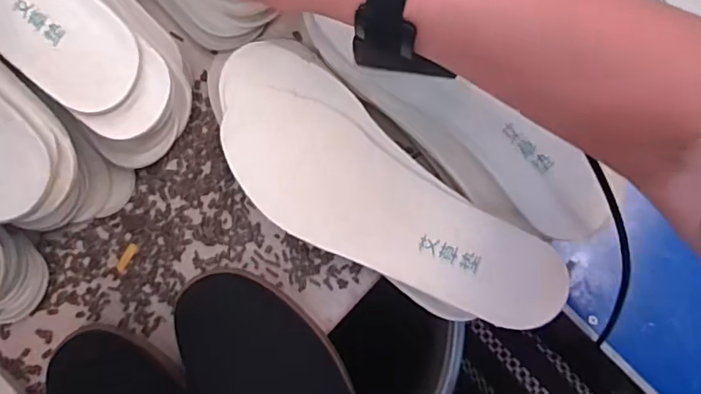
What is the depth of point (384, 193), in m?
0.37
